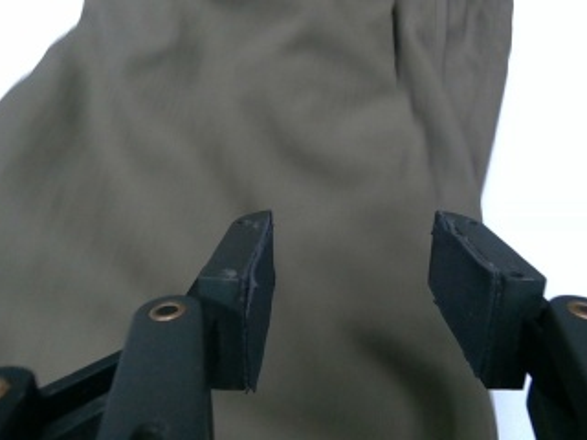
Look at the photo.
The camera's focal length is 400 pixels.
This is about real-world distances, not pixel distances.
1. how far between the spot at pixel [191, 279] and the spot at pixel [285, 186]
64 mm
2. Which is nearer to us in this shot, the spot at pixel [142, 26] or the spot at pixel [461, 400]?
the spot at pixel [461, 400]
3. Tell me how far into the scene the spot at pixel [281, 252] sits, measured from the camera.
189 mm
